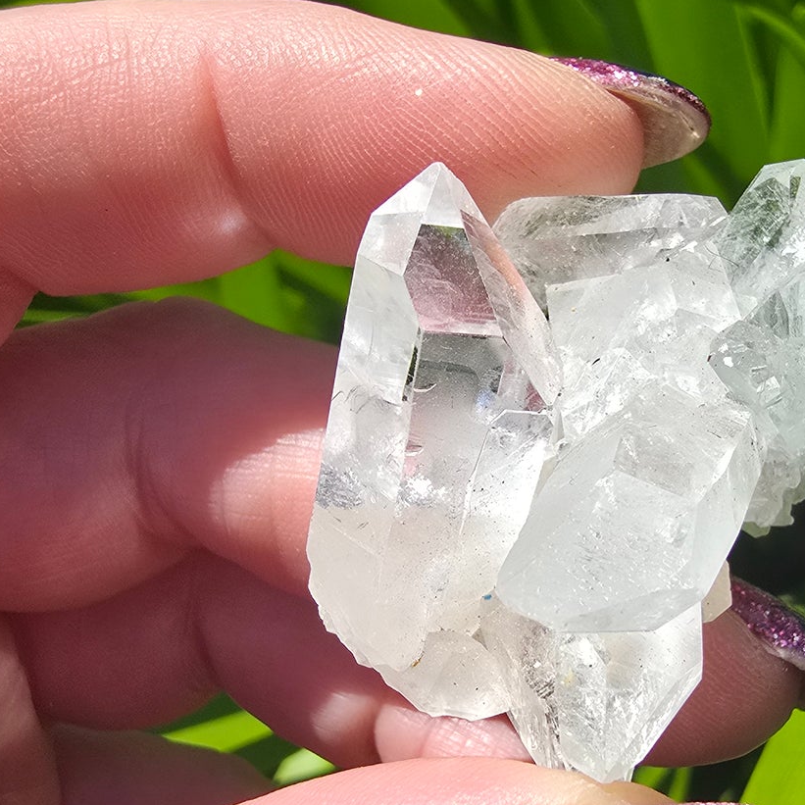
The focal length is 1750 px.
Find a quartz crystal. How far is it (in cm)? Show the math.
Location: (570, 444)
Endpoints: (417, 705), (769, 167)
Size in the image = sqrt((769 - 417)^2 + (705 - 167)^2) = 643 px
Real size ≈ 3.9 cm
Distance = focal length * real size / size in the image = 1750 * 3.9 / 643 = 10.6 cm
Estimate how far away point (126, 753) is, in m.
0.154
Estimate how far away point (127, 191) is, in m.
0.128
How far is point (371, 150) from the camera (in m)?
0.126
